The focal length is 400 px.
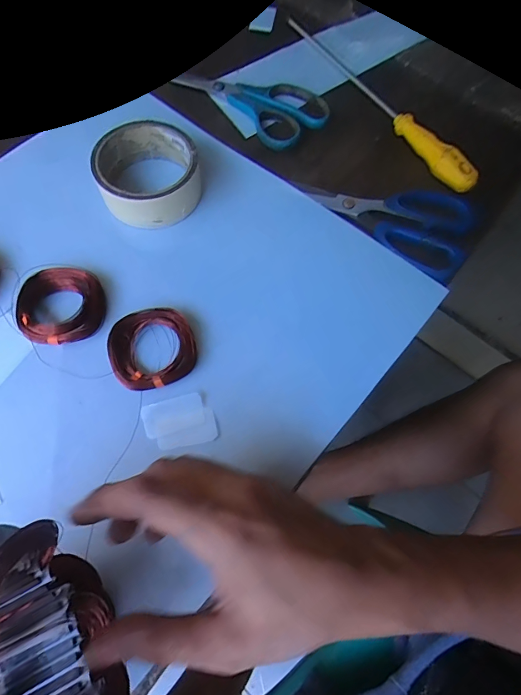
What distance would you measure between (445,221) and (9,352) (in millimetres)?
384

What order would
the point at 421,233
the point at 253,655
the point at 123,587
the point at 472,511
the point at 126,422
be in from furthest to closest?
the point at 472,511
the point at 421,233
the point at 126,422
the point at 123,587
the point at 253,655

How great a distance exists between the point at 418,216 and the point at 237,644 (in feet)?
1.131

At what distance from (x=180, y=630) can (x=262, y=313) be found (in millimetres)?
268

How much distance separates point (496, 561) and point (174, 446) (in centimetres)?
22.7

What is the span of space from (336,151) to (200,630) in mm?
411

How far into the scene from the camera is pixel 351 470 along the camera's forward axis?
1.847 ft

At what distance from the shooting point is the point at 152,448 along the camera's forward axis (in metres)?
0.286

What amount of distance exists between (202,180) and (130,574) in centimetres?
32.3

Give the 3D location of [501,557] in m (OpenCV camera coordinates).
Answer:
(0.156, 0.136, 0.256)

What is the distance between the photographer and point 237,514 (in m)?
0.195

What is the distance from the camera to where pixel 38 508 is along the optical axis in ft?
0.880

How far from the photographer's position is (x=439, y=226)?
0.359 meters

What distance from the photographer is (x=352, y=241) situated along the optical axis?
358 mm

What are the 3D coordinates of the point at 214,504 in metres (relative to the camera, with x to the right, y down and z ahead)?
(-0.023, 0.077, 0.196)

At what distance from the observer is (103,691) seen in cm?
20.2

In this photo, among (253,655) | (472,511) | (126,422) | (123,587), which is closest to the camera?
(253,655)

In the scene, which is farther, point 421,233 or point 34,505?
point 421,233

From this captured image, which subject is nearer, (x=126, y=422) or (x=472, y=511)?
(x=126, y=422)

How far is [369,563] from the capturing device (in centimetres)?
21.1

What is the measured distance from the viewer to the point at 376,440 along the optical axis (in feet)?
1.800

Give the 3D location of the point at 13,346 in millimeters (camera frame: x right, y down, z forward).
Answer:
(-191, -1, 306)

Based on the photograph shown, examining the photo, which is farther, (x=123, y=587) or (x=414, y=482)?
(x=414, y=482)
